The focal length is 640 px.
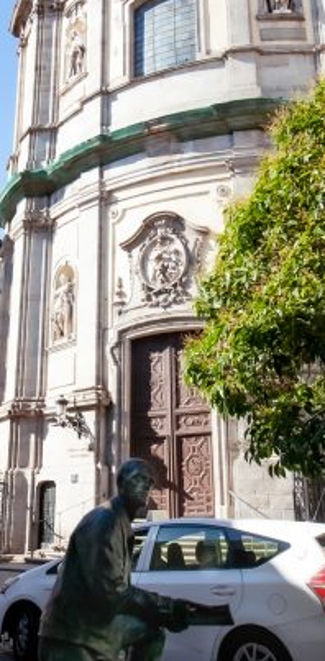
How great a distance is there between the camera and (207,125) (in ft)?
54.7

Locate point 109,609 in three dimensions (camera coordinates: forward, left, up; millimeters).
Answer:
(2650, 222, -1153)

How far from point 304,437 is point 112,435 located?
34.2 ft

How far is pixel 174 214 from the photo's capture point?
16.7 m

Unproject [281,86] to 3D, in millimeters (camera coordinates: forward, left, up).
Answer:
(17133, -3125, 6455)

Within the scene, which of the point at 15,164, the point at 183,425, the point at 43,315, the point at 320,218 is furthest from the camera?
the point at 15,164

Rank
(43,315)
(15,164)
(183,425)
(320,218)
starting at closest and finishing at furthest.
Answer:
(320,218)
(183,425)
(43,315)
(15,164)

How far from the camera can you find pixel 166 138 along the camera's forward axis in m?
17.2

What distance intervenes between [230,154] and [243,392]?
35.6 feet

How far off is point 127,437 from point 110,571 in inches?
520

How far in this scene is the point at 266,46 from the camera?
17390 millimetres

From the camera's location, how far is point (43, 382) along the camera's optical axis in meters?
18.2

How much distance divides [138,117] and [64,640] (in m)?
17.1

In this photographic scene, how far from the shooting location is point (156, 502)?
49.9 feet

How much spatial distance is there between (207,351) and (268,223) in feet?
5.09

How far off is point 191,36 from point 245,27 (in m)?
1.86

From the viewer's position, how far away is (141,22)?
64.6 feet

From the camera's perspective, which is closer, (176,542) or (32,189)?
(176,542)

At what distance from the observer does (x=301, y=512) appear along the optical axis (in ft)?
44.6

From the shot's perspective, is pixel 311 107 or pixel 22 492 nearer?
pixel 311 107

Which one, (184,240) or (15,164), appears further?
(15,164)

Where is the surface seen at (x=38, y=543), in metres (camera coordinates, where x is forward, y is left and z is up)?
(16.56, 3.22, -5.53)

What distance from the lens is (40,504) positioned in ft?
55.3
